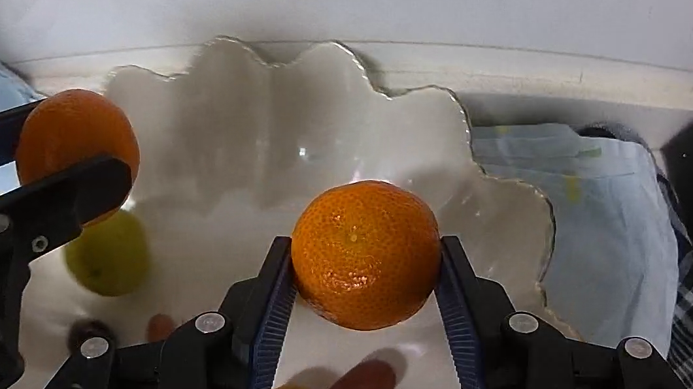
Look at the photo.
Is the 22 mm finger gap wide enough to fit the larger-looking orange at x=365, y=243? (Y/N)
N
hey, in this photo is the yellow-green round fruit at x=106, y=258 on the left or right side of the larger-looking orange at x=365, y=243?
left
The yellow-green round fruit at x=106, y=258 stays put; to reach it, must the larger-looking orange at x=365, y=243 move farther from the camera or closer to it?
farther
